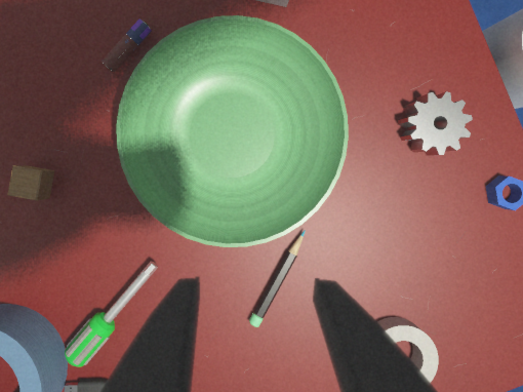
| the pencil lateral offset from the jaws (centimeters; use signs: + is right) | +3.4 |
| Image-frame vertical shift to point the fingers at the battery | up |
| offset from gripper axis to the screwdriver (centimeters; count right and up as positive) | [-11.2, -16.5] |
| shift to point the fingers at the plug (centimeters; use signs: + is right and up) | [-13.0, -22.3] |
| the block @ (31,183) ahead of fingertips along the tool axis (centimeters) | 20.8 |
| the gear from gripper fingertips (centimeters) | 28.7 |
